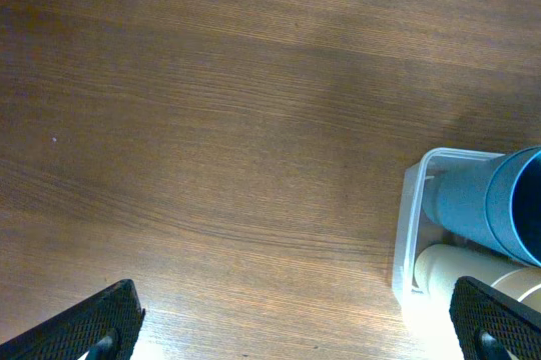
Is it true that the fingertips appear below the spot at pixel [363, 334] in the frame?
No.
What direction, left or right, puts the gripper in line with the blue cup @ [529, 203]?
Right.
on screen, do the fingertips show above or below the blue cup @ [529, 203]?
Below.
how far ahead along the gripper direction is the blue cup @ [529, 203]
7.4 in.
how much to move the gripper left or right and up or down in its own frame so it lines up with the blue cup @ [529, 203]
Right 8.4 in and down 3.1 in.
